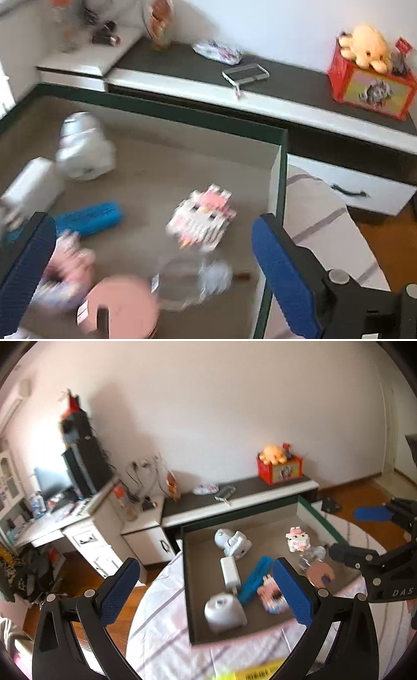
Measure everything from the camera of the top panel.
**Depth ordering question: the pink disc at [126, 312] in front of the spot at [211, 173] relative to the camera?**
yep

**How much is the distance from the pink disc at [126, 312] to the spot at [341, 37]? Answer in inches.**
Best guess: 42.3 inches.

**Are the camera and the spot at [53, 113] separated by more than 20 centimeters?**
yep

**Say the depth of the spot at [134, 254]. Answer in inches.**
That's 9.2 inches.

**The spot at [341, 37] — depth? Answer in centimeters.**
It's about 92.4 centimeters away.

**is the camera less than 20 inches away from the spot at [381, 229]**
nope

